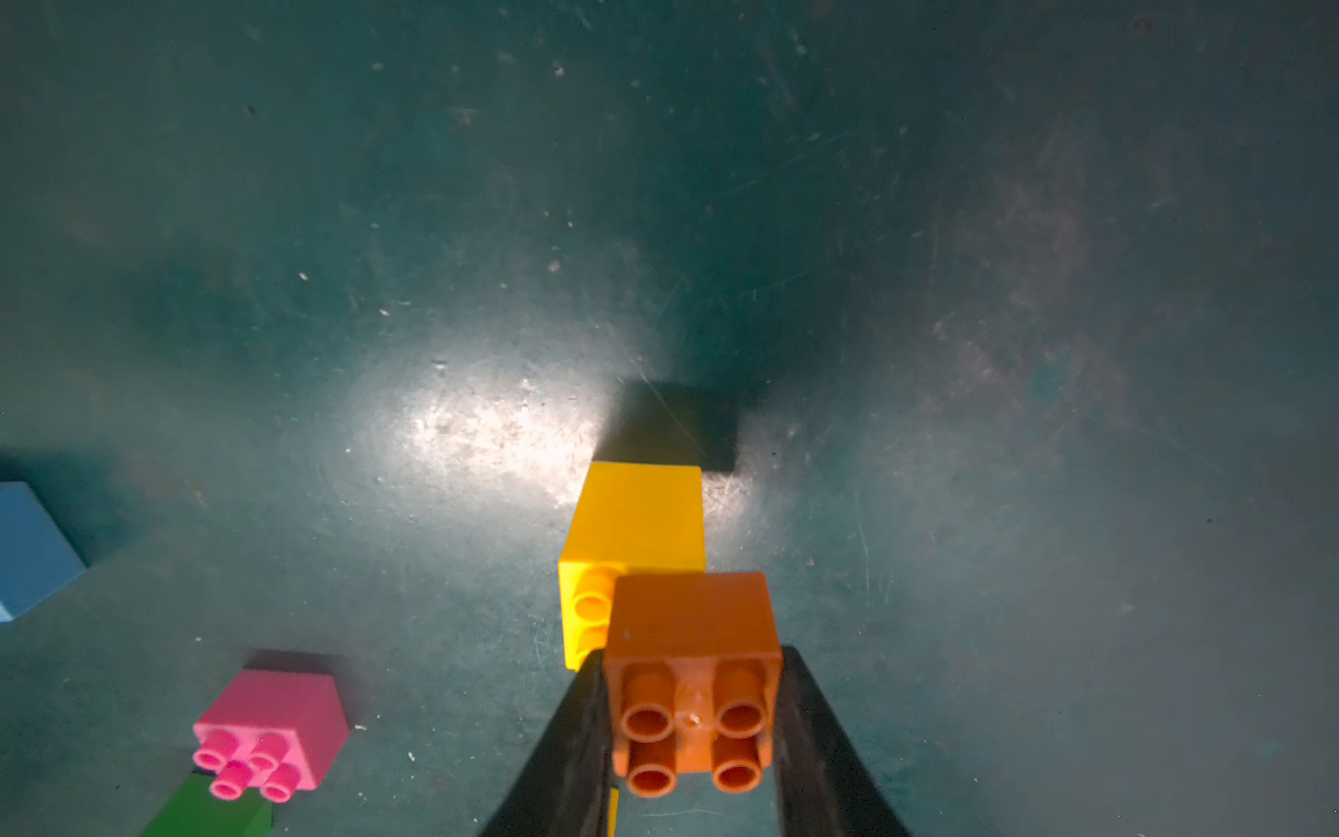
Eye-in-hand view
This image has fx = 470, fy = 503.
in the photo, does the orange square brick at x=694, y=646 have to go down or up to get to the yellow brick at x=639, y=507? up
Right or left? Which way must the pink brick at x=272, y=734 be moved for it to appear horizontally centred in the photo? right
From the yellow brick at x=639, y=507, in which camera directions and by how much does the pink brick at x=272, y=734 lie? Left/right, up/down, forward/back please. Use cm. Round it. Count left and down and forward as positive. (+12, +8, +4)
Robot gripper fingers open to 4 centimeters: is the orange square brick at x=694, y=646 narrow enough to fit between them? Yes
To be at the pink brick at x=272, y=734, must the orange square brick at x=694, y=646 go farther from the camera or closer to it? farther
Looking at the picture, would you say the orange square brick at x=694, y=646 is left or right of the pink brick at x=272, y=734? right
